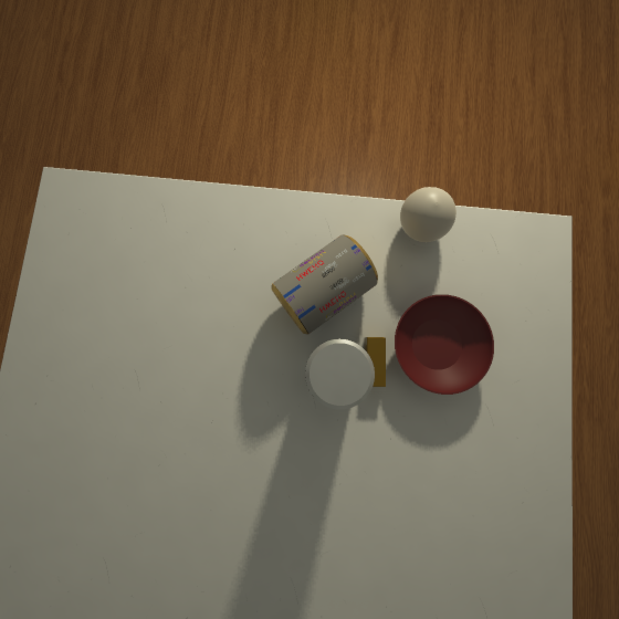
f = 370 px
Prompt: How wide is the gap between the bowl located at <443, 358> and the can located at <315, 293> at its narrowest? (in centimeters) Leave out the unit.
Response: 5

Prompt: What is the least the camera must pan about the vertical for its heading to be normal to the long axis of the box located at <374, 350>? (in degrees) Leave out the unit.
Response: 88

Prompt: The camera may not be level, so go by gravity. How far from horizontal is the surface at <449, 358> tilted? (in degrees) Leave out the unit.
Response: 1

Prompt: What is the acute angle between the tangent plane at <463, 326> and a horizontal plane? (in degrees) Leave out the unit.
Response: 34

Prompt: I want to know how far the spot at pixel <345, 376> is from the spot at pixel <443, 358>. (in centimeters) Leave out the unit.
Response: 18

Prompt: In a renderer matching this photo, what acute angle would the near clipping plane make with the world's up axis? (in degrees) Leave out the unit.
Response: 82

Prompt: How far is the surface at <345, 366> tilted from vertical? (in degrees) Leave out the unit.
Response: 90

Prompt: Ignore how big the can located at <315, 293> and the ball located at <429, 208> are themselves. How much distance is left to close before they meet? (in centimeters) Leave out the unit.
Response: 7

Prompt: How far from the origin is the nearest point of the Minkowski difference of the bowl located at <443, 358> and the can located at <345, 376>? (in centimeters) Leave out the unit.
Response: 4

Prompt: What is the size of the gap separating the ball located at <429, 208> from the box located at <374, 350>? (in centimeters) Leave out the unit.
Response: 13

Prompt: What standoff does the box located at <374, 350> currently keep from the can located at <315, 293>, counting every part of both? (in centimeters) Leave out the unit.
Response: 5

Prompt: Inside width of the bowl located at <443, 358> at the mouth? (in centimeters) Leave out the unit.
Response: 12

